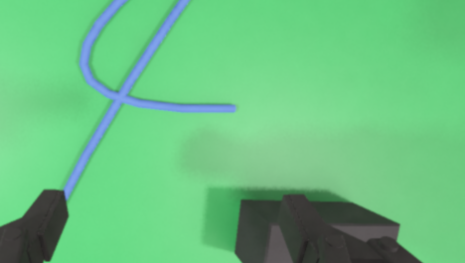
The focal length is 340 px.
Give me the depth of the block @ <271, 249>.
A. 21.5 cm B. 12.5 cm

A. 21.5 cm

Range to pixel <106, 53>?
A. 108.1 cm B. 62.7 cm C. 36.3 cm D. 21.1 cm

D. 21.1 cm

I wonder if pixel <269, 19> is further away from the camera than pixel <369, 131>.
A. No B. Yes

A. No

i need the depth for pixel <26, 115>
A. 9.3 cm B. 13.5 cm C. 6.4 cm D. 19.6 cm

D. 19.6 cm

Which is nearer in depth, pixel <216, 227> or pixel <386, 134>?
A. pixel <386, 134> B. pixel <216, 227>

B. pixel <216, 227>

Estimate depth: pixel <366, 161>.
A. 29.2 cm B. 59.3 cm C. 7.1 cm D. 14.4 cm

A. 29.2 cm

